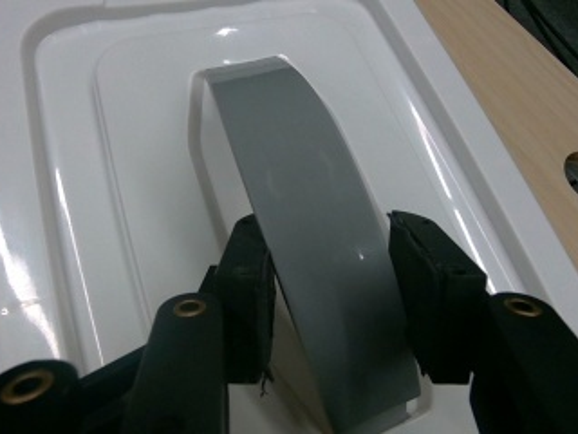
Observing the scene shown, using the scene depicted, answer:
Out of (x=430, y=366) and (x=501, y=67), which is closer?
(x=430, y=366)

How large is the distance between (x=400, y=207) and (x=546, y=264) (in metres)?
0.118

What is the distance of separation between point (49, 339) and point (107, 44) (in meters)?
0.206

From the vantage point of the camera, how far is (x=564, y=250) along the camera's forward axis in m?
0.297

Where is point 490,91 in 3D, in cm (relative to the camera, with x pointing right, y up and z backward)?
(18.0, 11.2, -34.4)

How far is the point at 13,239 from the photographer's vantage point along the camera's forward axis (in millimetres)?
223

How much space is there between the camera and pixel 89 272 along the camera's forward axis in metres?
0.229

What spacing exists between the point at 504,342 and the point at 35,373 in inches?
2.90

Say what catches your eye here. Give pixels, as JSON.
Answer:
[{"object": "grey lid handle", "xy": [295, 147]}]

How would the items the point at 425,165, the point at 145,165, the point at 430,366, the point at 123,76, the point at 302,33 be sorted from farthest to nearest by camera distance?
the point at 302,33, the point at 425,165, the point at 123,76, the point at 145,165, the point at 430,366

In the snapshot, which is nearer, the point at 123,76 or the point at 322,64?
the point at 123,76

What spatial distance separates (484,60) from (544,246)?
0.181 m

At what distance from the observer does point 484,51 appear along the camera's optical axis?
36.2 centimetres

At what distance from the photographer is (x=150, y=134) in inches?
10.44

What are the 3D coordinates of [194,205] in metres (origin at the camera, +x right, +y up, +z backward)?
(-0.060, 0.007, -0.252)

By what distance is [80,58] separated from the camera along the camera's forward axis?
0.280 metres

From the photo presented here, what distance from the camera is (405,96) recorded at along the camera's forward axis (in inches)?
12.72

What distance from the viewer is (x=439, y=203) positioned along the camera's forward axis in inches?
11.41
